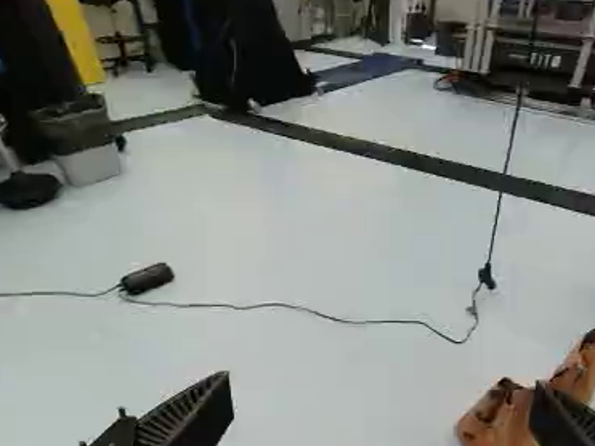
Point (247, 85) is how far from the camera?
around 3.739m

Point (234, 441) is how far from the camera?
around 1.005m

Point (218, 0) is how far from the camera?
around 3.629m

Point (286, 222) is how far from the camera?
around 2.052m

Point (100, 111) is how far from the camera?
around 2.485m

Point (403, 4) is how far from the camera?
around 6.436m

